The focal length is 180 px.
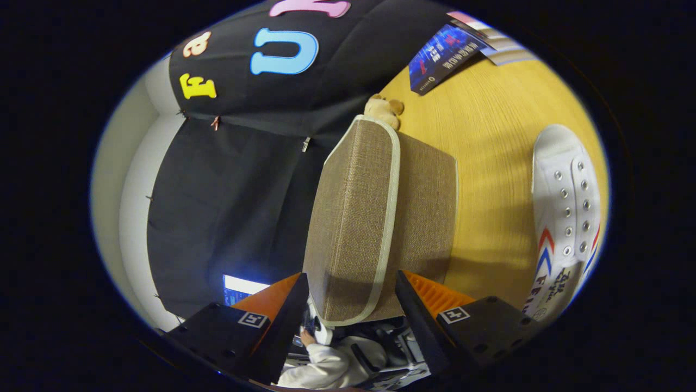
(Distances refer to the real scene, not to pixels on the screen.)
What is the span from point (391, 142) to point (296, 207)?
0.946 m

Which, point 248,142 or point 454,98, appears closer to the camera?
point 454,98

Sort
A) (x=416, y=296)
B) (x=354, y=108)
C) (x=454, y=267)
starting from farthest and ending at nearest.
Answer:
(x=354, y=108) → (x=454, y=267) → (x=416, y=296)

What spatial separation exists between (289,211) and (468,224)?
0.988 meters

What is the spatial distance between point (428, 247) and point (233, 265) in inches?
45.49

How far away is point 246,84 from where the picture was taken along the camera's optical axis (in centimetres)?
60.5

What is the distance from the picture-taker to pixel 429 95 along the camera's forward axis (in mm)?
335

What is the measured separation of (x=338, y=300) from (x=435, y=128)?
380 mm

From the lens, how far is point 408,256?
193 mm

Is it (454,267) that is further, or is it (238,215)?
(238,215)

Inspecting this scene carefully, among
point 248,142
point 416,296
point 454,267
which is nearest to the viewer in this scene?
point 416,296

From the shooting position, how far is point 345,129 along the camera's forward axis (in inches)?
41.65

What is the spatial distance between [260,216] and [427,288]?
3.491 ft

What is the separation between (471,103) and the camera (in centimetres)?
21.7

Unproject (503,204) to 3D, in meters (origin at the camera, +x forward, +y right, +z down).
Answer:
(0.161, 0.187, 0.002)

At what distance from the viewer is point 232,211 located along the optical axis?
0.923 metres

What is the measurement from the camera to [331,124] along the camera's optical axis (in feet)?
3.340

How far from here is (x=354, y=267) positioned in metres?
0.160

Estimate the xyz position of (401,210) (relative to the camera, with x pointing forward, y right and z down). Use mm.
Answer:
(194, 54, 10)

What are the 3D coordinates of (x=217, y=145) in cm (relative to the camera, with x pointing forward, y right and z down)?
(89.7, -92.1, -44.8)

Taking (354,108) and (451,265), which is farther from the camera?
(354,108)

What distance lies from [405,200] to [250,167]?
1.079 m

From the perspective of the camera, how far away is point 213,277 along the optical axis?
812 mm
